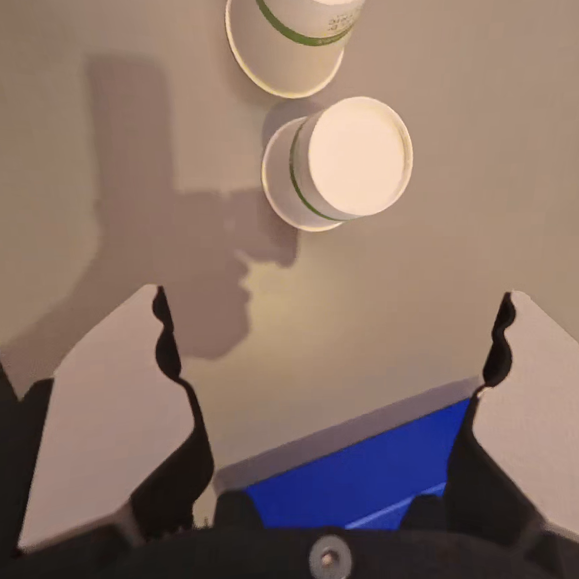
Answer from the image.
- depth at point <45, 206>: 28.7 cm.
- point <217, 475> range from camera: 35.3 cm.
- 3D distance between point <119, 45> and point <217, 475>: 35.4 cm.
